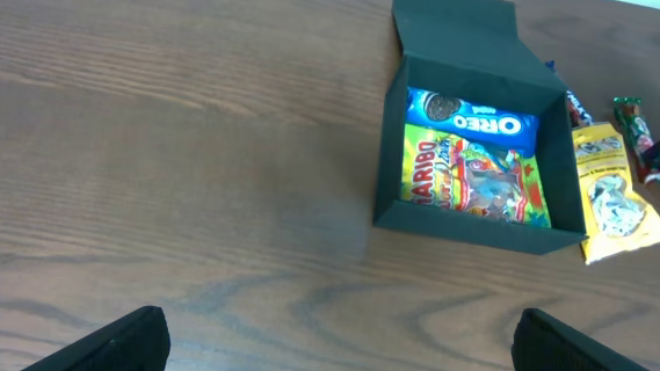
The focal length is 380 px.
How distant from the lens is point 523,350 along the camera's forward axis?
3.49 inches

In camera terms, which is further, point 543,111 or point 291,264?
point 543,111

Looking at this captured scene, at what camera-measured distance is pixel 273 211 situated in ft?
1.33

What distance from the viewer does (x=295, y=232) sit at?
39.9 cm

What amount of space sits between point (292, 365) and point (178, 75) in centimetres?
35.1

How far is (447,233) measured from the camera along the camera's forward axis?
404 mm

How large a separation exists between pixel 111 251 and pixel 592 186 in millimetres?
532

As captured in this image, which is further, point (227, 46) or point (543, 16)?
point (543, 16)

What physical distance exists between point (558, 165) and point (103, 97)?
0.52 meters

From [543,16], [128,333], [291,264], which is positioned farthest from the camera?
[543,16]

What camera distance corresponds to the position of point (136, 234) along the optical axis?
0.38m

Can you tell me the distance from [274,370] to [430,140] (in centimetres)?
30.0

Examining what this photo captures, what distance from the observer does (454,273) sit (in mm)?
406

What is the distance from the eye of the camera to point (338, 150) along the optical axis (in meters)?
0.45

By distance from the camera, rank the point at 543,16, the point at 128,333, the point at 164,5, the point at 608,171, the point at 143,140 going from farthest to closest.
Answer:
1. the point at 543,16
2. the point at 164,5
3. the point at 608,171
4. the point at 143,140
5. the point at 128,333

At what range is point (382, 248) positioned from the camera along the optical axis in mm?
405

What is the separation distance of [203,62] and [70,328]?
320mm

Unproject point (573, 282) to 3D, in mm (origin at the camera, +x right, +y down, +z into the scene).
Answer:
(279, 111, 421)

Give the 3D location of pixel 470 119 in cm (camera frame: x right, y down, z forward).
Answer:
(16.9, -7.9, 45.1)

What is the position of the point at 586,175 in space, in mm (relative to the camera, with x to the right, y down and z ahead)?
(308, -12, 442)

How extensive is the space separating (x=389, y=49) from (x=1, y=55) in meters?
0.46

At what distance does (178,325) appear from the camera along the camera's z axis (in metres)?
0.35

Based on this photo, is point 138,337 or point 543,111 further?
point 543,111
